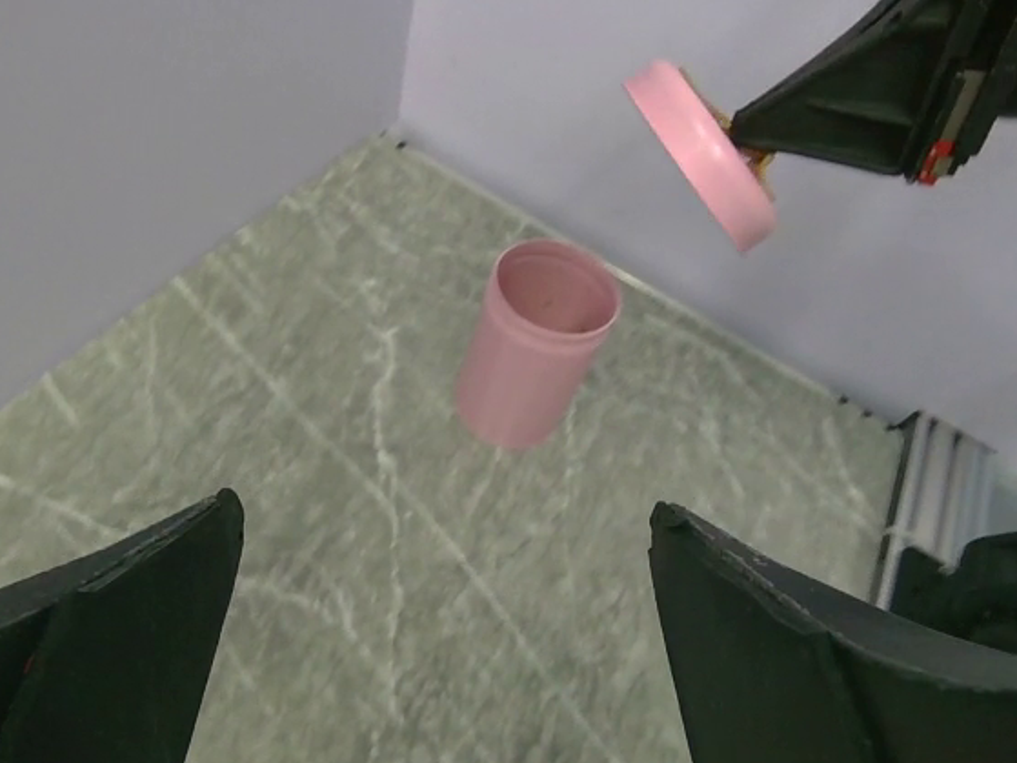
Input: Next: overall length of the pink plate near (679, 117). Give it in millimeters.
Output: close to 94 mm
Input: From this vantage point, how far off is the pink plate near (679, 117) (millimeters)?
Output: Its depth is about 318 mm.
